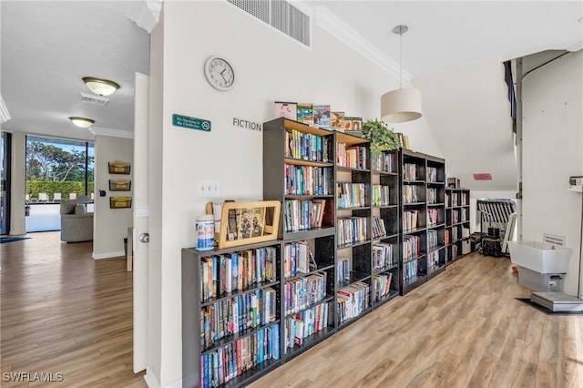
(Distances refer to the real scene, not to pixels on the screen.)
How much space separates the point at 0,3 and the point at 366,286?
3891mm

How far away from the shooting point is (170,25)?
1.76 m

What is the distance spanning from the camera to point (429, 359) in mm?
2078

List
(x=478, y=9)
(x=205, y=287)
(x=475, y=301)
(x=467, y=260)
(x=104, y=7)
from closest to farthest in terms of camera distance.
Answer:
(x=205, y=287) → (x=104, y=7) → (x=478, y=9) → (x=475, y=301) → (x=467, y=260)

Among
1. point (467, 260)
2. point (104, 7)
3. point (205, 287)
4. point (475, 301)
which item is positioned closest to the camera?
point (205, 287)

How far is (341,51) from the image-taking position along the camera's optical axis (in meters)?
3.04

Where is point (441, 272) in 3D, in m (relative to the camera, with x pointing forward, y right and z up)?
(4.21, 2.31, -1.21)

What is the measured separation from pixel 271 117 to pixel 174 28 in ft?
2.97

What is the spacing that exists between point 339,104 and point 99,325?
10.9 ft

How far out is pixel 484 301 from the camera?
3154 mm

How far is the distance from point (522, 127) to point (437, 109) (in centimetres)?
126

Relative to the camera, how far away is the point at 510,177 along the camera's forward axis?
18.0ft

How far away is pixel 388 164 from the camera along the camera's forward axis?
3.26 meters

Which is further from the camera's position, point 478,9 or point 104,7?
point 478,9

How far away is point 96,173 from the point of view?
5449 millimetres

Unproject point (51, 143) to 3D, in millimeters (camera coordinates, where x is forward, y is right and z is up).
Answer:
(7840, -6876, 1448)

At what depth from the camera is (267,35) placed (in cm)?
231

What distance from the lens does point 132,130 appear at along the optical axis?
19.0 feet

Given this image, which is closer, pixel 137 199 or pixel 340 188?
pixel 137 199

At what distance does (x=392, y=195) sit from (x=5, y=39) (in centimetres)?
419

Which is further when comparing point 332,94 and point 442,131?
point 442,131

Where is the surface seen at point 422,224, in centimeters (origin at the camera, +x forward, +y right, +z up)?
(386, 184, -43)

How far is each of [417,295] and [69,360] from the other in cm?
348
